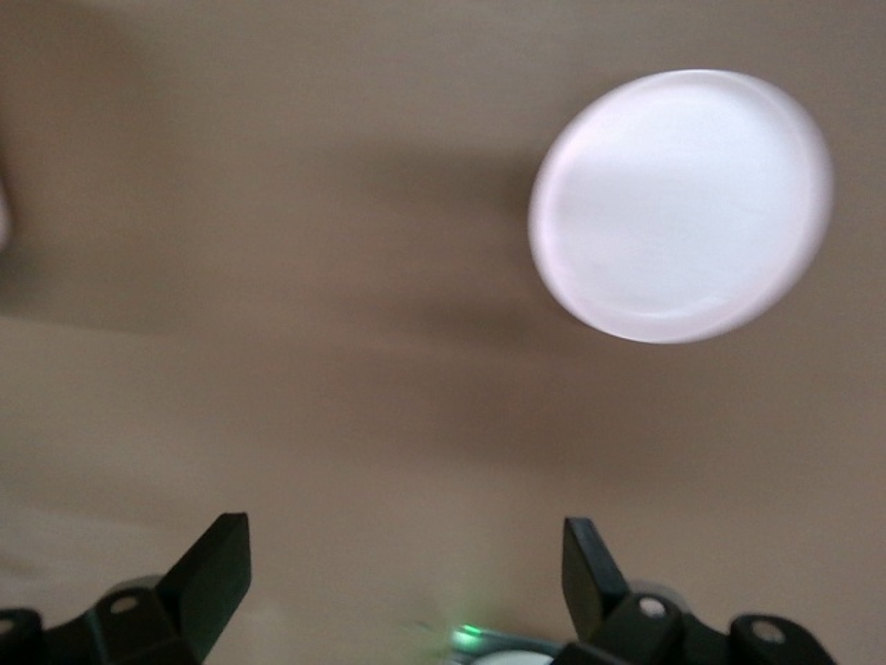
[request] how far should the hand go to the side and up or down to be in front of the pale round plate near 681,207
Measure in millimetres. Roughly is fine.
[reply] 178 millimetres right / 124 millimetres up.
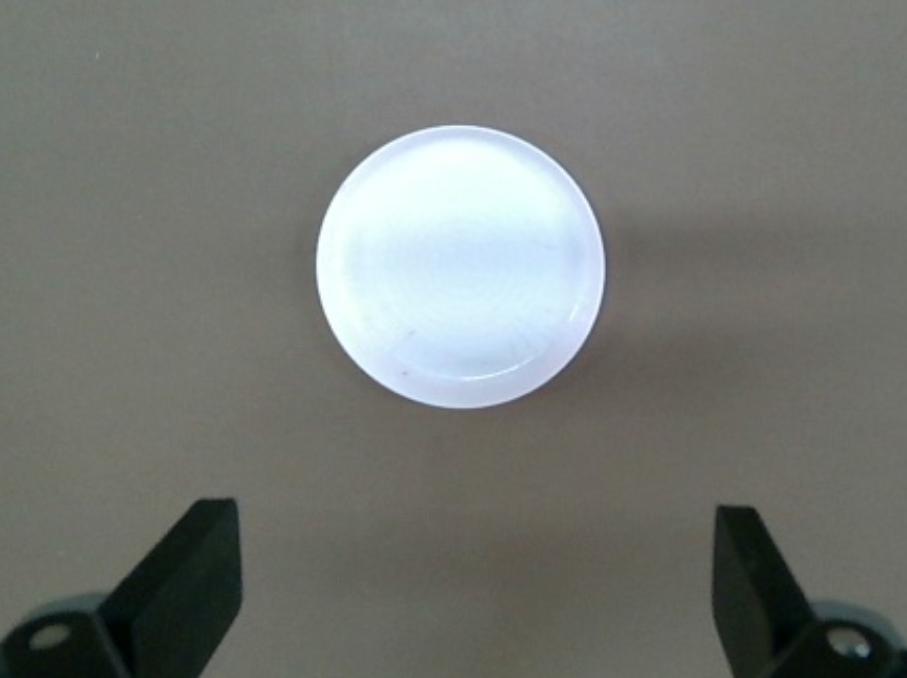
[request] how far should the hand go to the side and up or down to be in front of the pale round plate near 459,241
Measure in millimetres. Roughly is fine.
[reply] 37 millimetres left / 8 millimetres up.
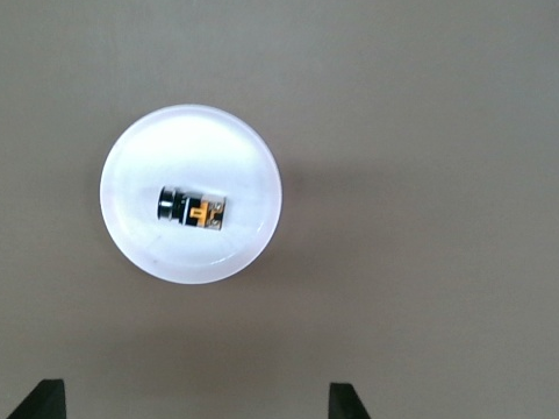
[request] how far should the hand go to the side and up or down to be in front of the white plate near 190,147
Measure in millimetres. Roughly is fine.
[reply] 28 millimetres left / 109 millimetres up.
